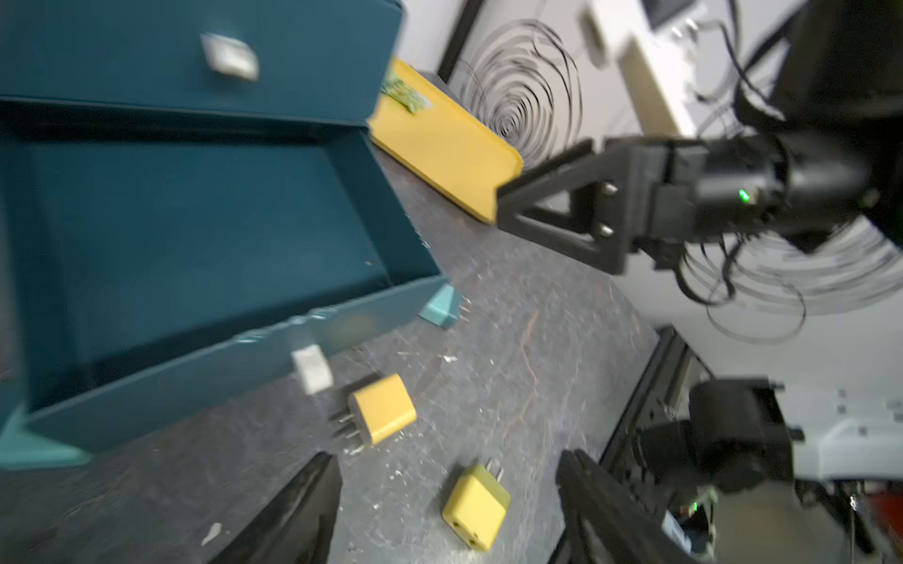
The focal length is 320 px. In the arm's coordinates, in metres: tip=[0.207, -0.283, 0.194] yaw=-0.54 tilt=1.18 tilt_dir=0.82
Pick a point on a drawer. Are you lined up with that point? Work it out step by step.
Drawer: at (95, 51)
Where the gripper would land if it went straight down: (326, 513)
Offset right in the picture: about -0.157 m
Offset up in the picture: about 0.133 m
Picture right, in the arm's axes = (cos(yaw), sin(yaw)) = (cos(-0.54), sin(-0.54)) = (0.858, -0.514)
Picture up, in the arm's axes = (-sin(yaw), cos(yaw)) = (0.514, 0.858)
Move = offset right * picture right + offset up * picture up = -0.157 * (0.858, -0.514) + 0.133 * (0.514, 0.858) = (-0.066, 0.195) m
Goal = tip + move = (0.207, -0.283) + (-0.066, 0.195) = (0.141, -0.088) m
Length of the move = sqrt((-0.066)^2 + 0.195^2) = 0.206 m
Lined up (within 0.02 m)? 0.206 >= 0.02, so no
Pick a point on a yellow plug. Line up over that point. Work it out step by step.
Yellow plug: at (474, 512)
Where the gripper would land if it went straight down: (326, 513)
Offset right in the picture: about 0.109 m
Offset up in the picture: about 0.003 m
Picture right, in the arm's axes = (cos(yaw), sin(yaw)) = (cos(-0.54), sin(-0.54)) = (0.858, -0.514)
Picture up, in the arm's axes = (-sin(yaw), cos(yaw)) = (0.514, 0.858)
Move = offset right * picture right + offset up * picture up = 0.109 * (0.858, -0.514) + 0.003 * (0.514, 0.858) = (0.095, -0.053) m
Goal = tip + move = (0.207, -0.283) + (0.095, -0.053) = (0.302, -0.336) m
Length of the move = sqrt(0.095^2 + (-0.053)^2) = 0.109 m
Lined up before the move (within 0.02 m)? 0.109 >= 0.02, so no
